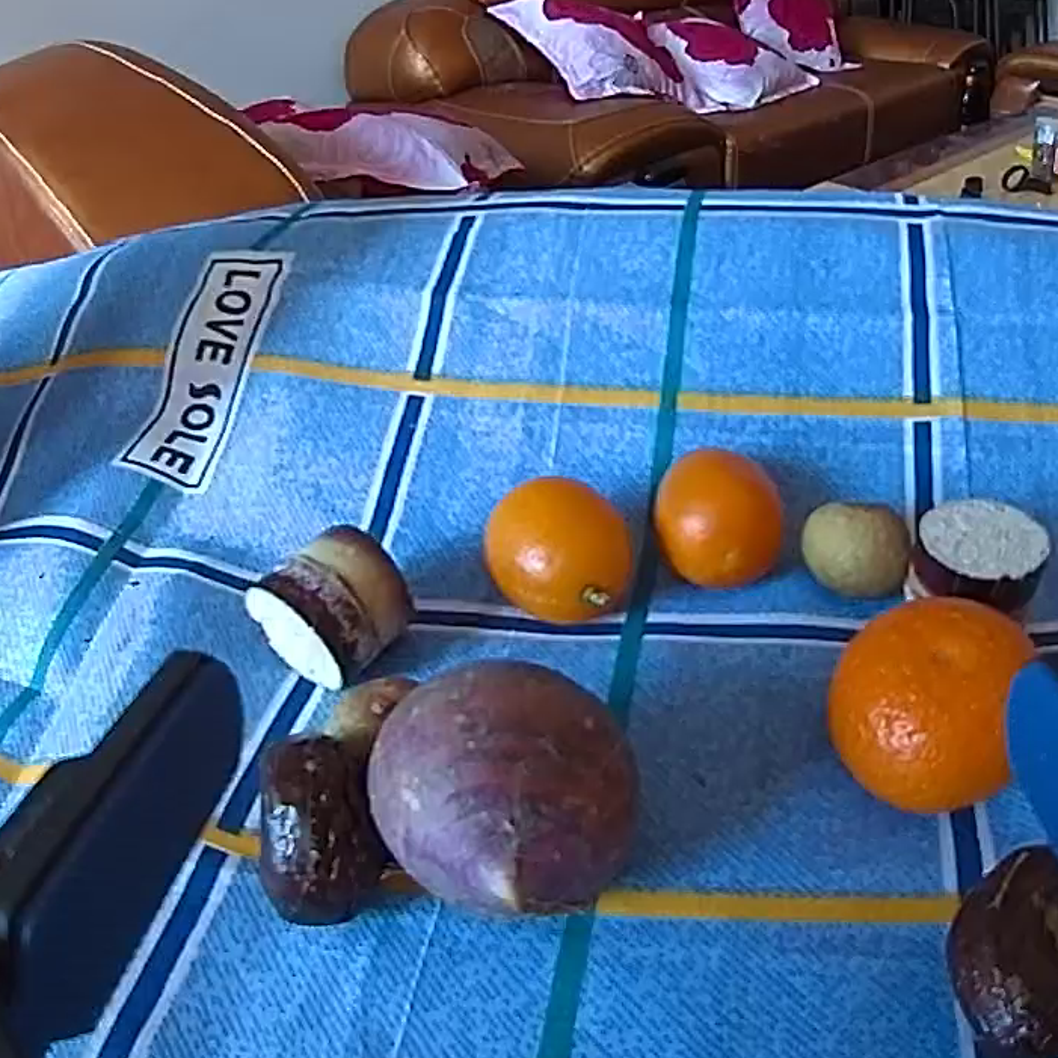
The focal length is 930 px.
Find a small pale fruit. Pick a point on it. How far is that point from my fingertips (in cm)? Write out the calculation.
Where the fingertips would meet: pixel (618, 637), depth ≈ 13.1 cm
Small pale fruit: pixel (856, 547), depth ≈ 22.4 cm
Ahead = object depth − fingertip depth = 22.4 − 13.1 = 9.3 cm
Right of the fingertips ≈ 5.9 cm
Down from the fingertips ≈ 0.3 cm
Total distance = √(ahead² + right² + down²) = √(9.3² + 5.9² + 0.3²) = 11.0 cm
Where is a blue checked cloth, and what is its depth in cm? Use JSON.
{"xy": [800, 332], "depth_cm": 28.7}
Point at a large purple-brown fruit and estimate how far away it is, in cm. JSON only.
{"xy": [501, 788], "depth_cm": 14.0}
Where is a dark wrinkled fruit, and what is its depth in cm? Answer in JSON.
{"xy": [1030, 962], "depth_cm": 11.4}
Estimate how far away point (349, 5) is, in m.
2.27
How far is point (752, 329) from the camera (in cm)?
28.9
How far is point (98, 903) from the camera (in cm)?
6.5
